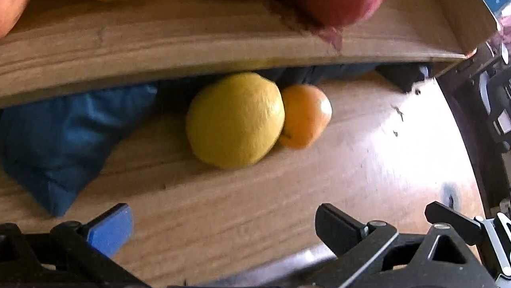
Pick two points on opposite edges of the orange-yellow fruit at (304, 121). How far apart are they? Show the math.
True size ≈ 4.3 cm
Endpoints: (303, 148), (307, 84)
Size in the image = √((307 - 303)² + (148 - 84)²) = 64 px
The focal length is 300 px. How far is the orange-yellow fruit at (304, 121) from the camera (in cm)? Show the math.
Depth = focal length × true size / size in the image = 300 × 4.3 / 64 = 20.2 cm
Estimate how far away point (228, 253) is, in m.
0.18
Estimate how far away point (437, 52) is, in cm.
24.7
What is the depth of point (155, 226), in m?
0.17
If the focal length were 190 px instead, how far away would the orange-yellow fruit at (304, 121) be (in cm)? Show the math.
Depth = focal length × true size / size in the image = 190 × 4.3 / 64 = 12.8 cm
